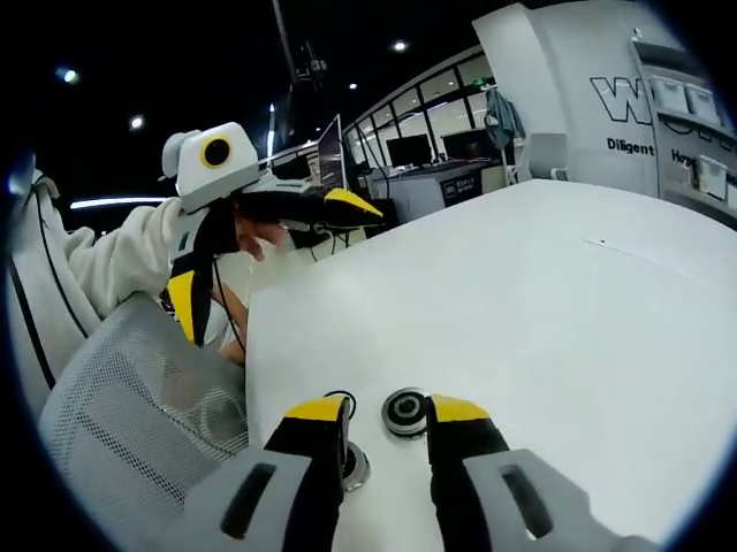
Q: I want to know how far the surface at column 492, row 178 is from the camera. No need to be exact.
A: 203 centimeters
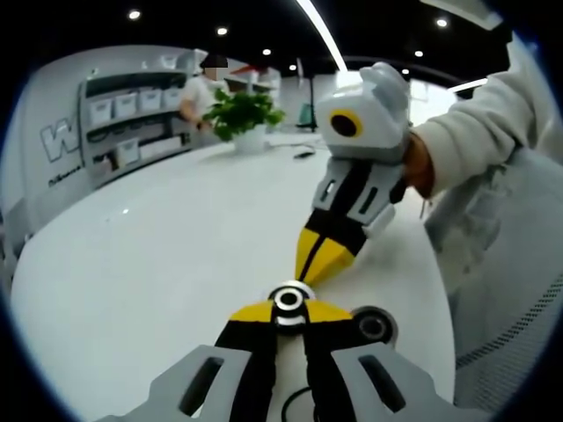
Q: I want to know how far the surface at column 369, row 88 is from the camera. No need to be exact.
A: 10 centimeters
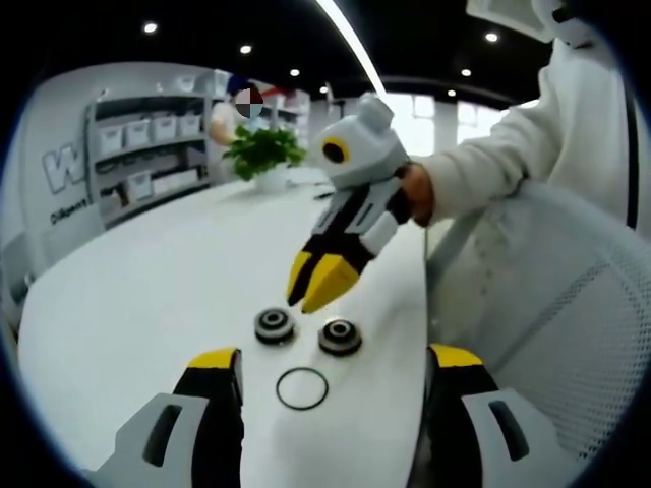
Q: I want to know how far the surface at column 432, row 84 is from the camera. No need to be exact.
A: 322 centimeters
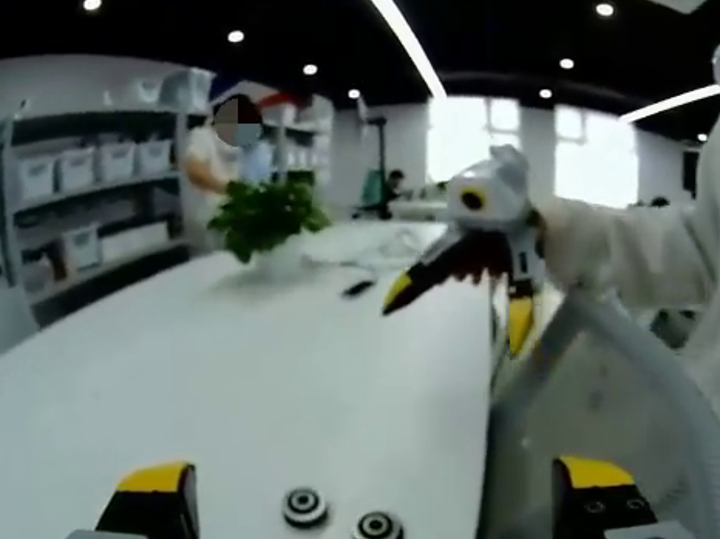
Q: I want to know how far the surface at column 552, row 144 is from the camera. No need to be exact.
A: 432 centimeters
